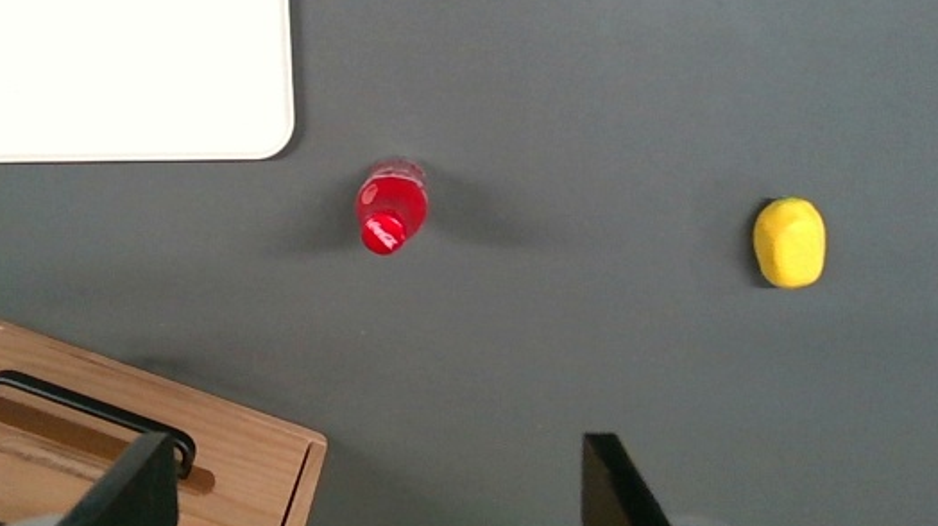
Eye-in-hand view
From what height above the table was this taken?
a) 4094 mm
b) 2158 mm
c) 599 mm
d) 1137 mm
c
